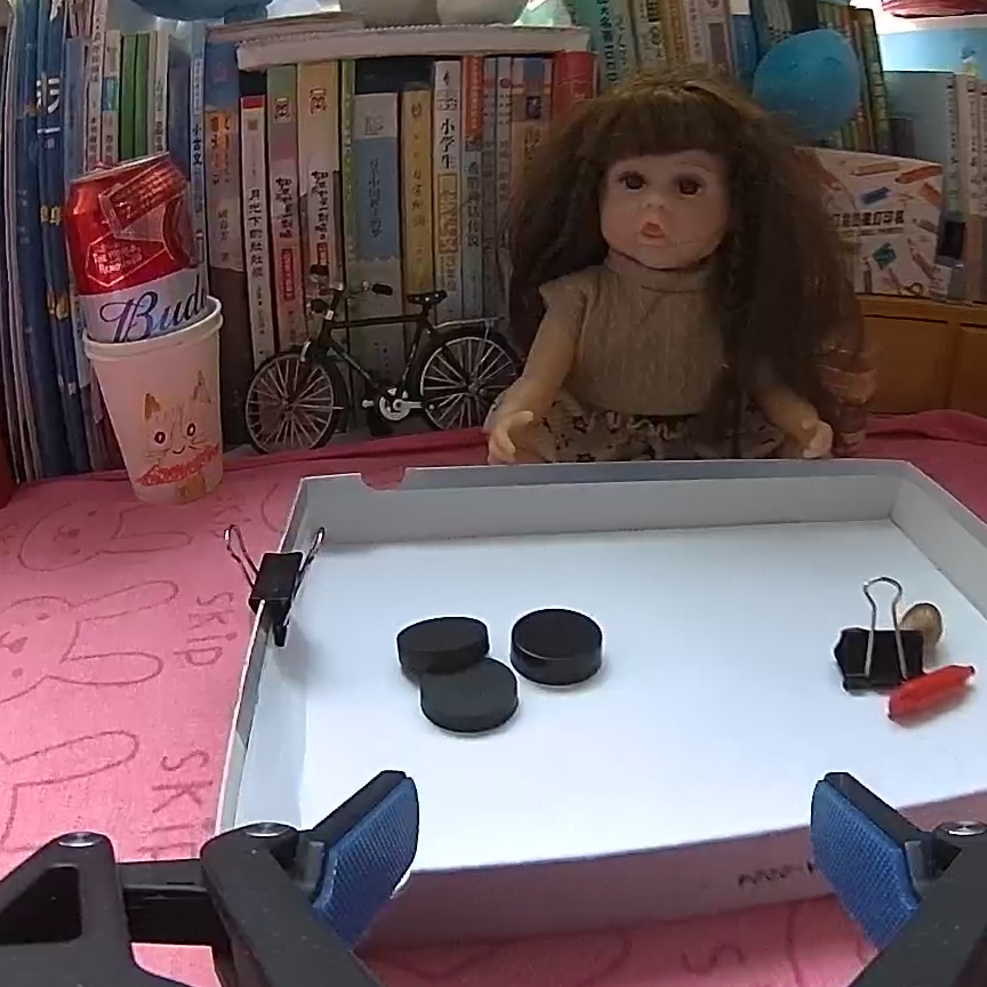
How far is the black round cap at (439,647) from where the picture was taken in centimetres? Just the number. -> 29.9
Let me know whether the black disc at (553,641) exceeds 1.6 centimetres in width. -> Yes
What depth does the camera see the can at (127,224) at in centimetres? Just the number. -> 33.5
